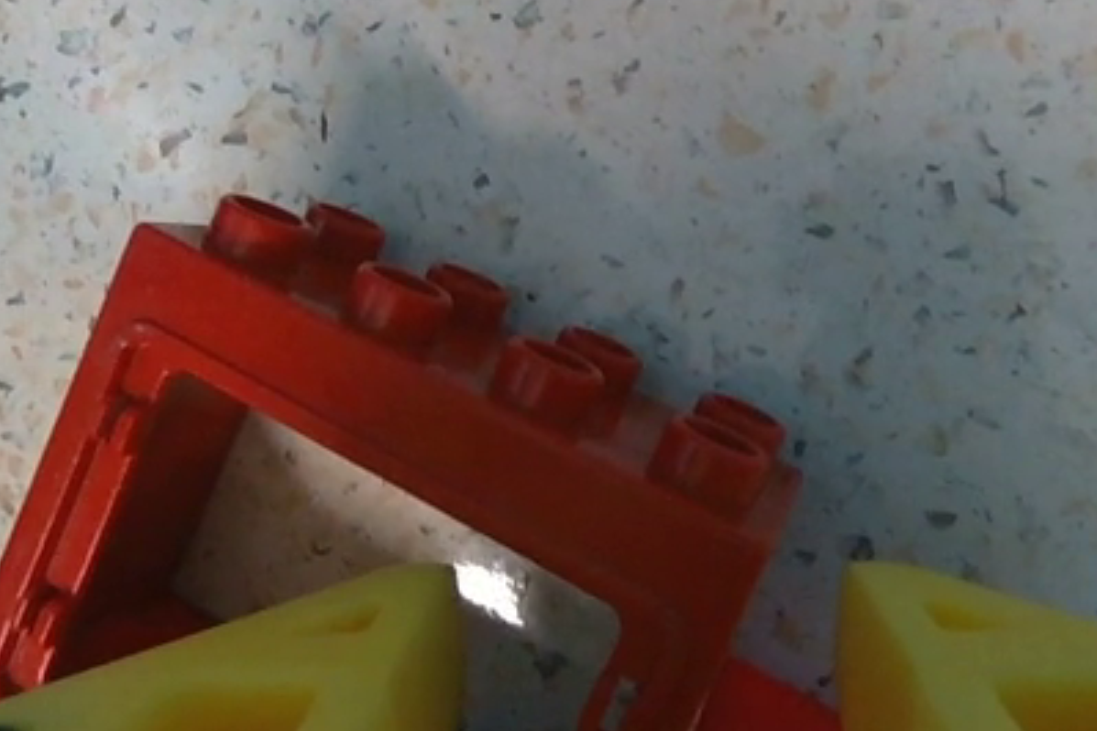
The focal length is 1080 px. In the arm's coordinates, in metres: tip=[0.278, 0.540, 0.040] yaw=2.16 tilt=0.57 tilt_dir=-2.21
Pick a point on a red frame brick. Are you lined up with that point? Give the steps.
Red frame brick: at (435, 369)
Spot straight below the gripper: (646, 613)
Gap right in the image ≈ -0.017 m
Gap up in the image ≈ 0.022 m
Image right, in the arm's axes = (cos(yaw), sin(yaw)) = (cos(2.16), sin(2.16)) = (-0.556, 0.831)
Image up, in the arm's axes = (-sin(yaw), cos(yaw)) = (-0.831, -0.556)
Move = gap right × image right + gap up × image up = -0.017 × (-0.556, 0.831) + 0.022 × (-0.831, -0.556) = (-0.009, -0.026) m
Goal = tip + move = (0.278, 0.540) + (-0.009, -0.026) = (0.269, 0.514) m
Distance to move = √((-0.009)² + (-0.026)²) = 0.028 m
Lined up (within 0.02 m)? 0.028 ≥ 0.02, so no
